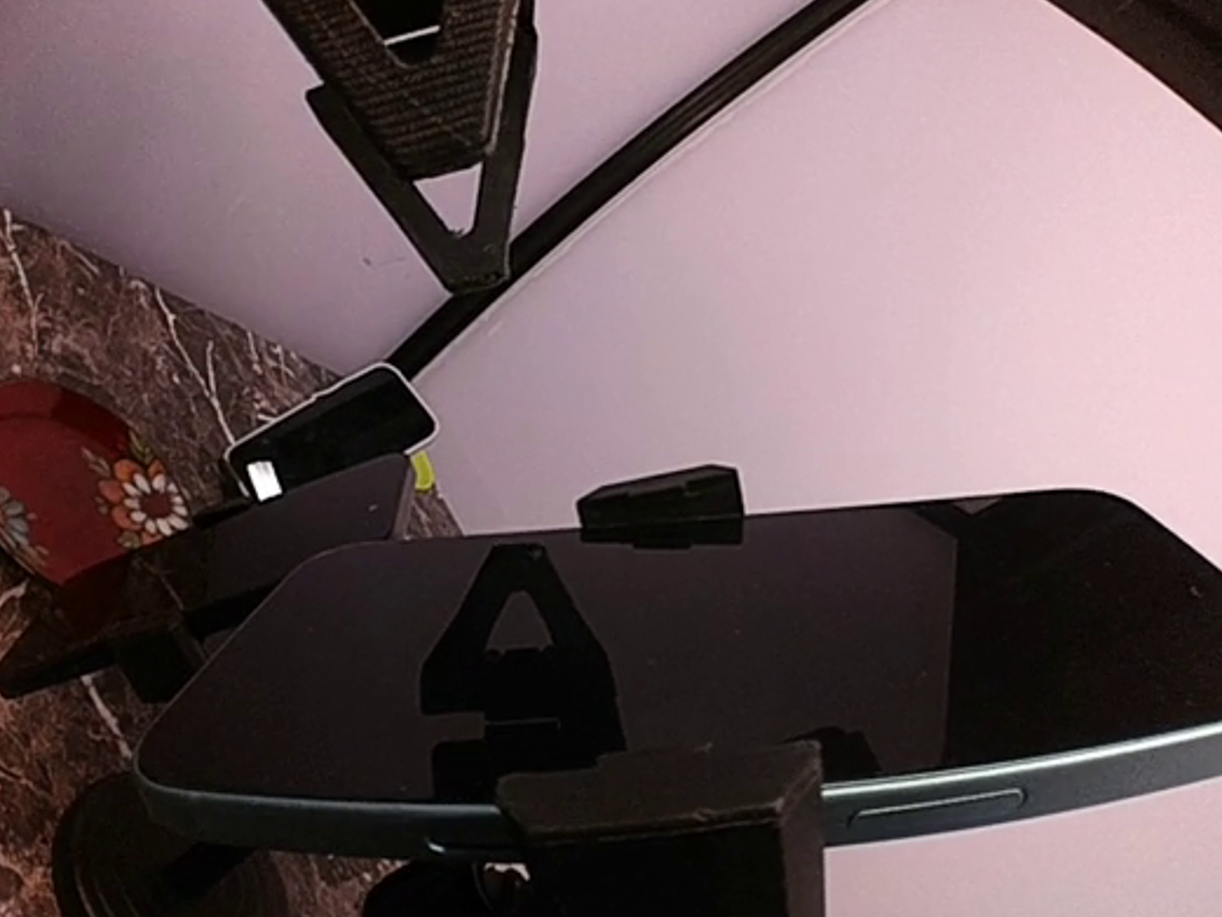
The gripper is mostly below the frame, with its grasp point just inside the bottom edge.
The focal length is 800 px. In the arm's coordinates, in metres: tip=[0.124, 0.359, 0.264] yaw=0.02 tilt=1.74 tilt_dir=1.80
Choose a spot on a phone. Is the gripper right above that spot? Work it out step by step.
Phone: pixel (1019, 655)
Spot straight below the gripper: (654, 899)
Gap right in the image ~ 0.000 m
Gap up in the image ~ -0.005 m, ignoring height (the point only appears above the landing spot because of the viewpoint)
Image right, in the arm's axes = (cos(yaw), sin(yaw)) = (cos(0.02), sin(0.02)) = (1.000, 0.020)
Image up, in the arm's axes = (-sin(yaw), cos(yaw)) = (-0.020, 1.000)
Move = gap right * image right + gap up * image up = 0.000 * (1.000, 0.020) + (-0.005) * (-0.020, 1.000) = (0.000, -0.005) m
Target = tip + move = (0.124, 0.359) + (0.000, -0.005) = (0.124, 0.354) m
Distance to move = sqrt(0.000**2 + (-0.005)**2) = 0.005 m
Lined up (within 0.02 m)? 0.005 < 0.02, so yes
